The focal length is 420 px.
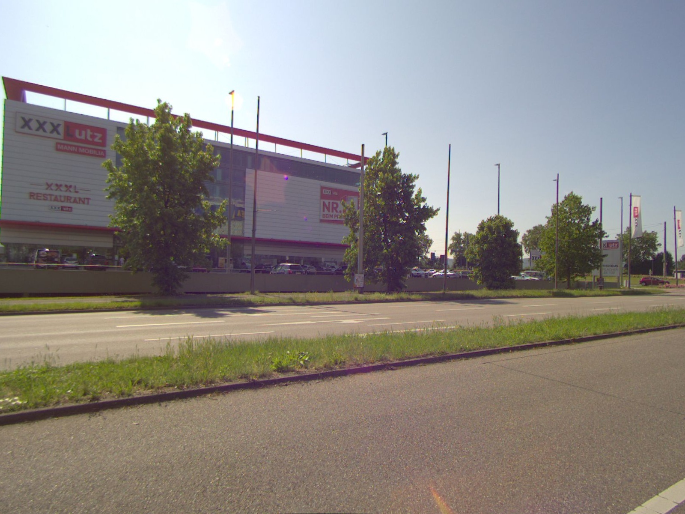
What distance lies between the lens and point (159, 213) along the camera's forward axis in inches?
818

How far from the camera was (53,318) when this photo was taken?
40.0 ft

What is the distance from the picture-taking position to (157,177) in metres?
21.7

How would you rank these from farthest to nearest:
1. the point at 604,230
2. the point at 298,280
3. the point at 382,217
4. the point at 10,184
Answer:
the point at 10,184 > the point at 604,230 > the point at 298,280 > the point at 382,217

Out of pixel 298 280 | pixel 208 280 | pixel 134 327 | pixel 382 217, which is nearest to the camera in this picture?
pixel 134 327

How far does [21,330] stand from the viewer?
31.1 ft

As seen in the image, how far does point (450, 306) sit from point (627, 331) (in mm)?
8135

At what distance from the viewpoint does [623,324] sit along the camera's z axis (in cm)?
1034

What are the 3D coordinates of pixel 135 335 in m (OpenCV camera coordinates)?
(-4.38, 1.59, 8.72)

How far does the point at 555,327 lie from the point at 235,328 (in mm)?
7077

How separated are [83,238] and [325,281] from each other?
5464cm

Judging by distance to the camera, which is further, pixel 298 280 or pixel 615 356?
pixel 298 280

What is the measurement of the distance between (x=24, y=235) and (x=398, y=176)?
63789mm

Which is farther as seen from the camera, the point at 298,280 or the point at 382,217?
the point at 298,280

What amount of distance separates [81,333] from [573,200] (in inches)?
1891

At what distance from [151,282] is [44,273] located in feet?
23.7

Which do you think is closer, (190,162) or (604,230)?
(190,162)

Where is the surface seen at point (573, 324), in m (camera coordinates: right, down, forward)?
(5.28, 1.47, 9.83)

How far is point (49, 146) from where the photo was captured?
66.7 metres

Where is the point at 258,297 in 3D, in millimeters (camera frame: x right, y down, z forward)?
(-3977, 1840, 19721)

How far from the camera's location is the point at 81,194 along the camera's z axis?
2724 inches

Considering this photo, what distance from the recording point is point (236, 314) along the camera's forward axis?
13.7 metres

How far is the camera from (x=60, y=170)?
67.5m
